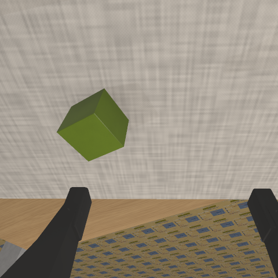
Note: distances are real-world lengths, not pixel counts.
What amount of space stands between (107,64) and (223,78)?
127 mm

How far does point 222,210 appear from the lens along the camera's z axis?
1798 mm

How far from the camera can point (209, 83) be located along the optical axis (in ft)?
0.777

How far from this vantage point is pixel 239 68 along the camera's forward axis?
0.223 meters

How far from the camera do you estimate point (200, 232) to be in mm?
2069

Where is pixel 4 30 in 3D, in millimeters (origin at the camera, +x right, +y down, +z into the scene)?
(-132, -107, 219)

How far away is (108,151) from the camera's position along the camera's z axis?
246mm

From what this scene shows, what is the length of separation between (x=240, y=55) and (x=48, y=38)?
195 mm

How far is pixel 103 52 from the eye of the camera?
225mm

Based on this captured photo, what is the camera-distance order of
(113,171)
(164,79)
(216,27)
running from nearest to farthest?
(216,27), (164,79), (113,171)

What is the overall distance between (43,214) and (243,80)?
17.49 inches

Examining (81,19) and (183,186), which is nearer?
(81,19)

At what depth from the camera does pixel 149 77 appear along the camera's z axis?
238 millimetres

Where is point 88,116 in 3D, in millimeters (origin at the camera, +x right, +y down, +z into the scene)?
(-50, -22, 216)

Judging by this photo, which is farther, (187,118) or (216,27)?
(187,118)

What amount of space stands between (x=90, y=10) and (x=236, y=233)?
7.665 feet

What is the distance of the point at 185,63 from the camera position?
22.4cm
